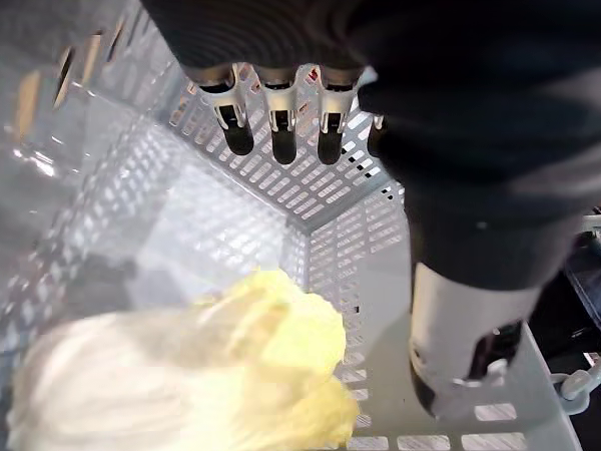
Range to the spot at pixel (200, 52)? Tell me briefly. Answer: Looks like 9.7 cm.
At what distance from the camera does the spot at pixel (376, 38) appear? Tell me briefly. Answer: Its depth is about 5.8 cm.
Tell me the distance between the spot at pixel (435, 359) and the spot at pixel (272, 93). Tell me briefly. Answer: Looks like 14.0 cm.
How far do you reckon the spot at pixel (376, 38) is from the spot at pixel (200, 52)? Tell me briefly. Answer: roughly 6.2 cm
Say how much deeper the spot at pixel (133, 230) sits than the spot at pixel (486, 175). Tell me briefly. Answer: The spot at pixel (133, 230) sits 22.5 cm further back.
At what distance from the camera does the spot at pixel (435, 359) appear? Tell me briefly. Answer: The depth is 9.4 cm.
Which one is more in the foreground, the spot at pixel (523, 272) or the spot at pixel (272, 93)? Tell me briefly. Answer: Closer: the spot at pixel (523, 272)
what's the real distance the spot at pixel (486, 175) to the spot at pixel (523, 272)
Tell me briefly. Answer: They're about 2.9 cm apart.
